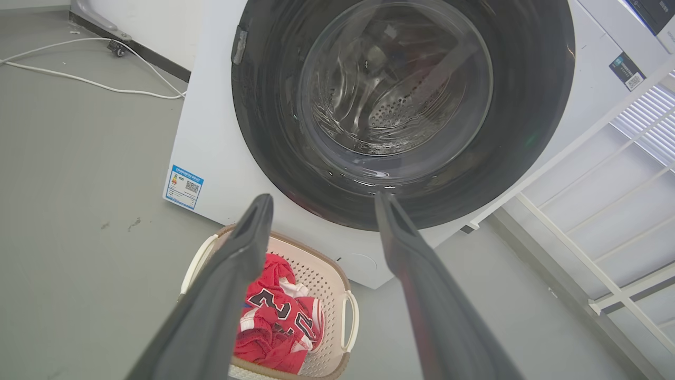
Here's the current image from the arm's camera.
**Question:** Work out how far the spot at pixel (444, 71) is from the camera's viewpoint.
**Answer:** 16.0 inches.

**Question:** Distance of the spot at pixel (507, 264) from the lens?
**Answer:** 53.8 inches.

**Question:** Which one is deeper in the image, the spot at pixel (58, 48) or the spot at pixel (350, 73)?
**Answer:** The spot at pixel (58, 48).

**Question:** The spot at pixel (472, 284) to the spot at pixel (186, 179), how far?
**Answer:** 44.4 inches.

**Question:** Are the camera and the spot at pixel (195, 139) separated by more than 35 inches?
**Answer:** No.

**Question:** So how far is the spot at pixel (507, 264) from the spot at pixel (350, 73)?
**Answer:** 56.8 inches.

